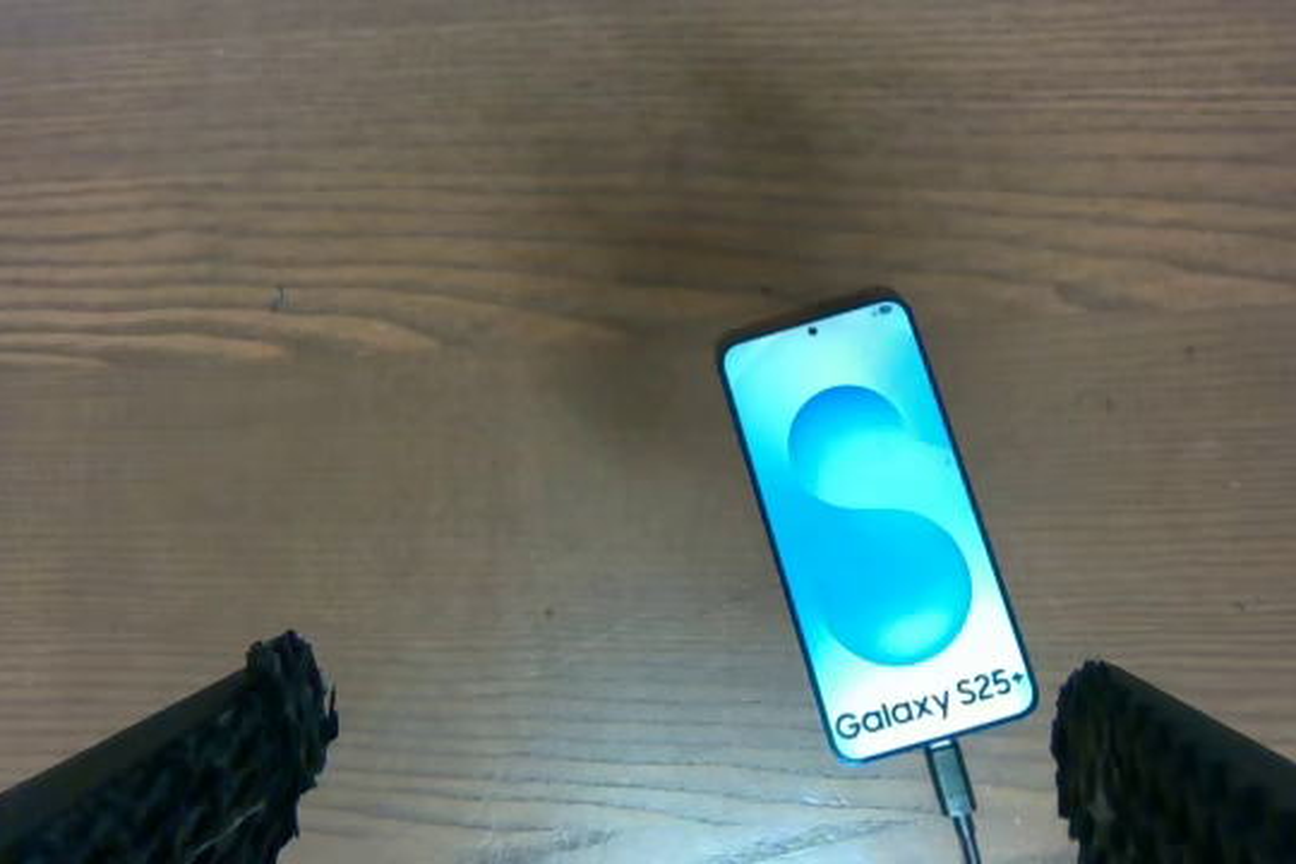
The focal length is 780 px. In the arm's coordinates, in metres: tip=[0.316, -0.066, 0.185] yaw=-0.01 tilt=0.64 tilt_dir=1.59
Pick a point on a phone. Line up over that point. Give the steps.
Phone: pixel (872, 524)
Spot straight below the gripper: (699, 619)
Gap right in the picture: about 0.062 m
Gap up in the picture: about 0.035 m
Picture right, in the arm's axes = (cos(yaw), sin(yaw)) = (cos(-0.01), sin(-0.01)) = (1.000, -0.010)
Picture up, in the arm's axes = (-sin(yaw), cos(yaw)) = (0.010, 1.000)
Move = gap right * picture right + gap up * picture up = 0.062 * (1.000, -0.010) + 0.035 * (0.010, 1.000) = (0.062, 0.034) m
Target = tip + move = (0.316, -0.066) + (0.062, 0.034) = (0.378, -0.032) m
Distance to move = sqrt(0.062^2 + 0.034^2) = 0.071 m
Lined up to begin with (within 0.02 m)? 0.071 >= 0.02, so no
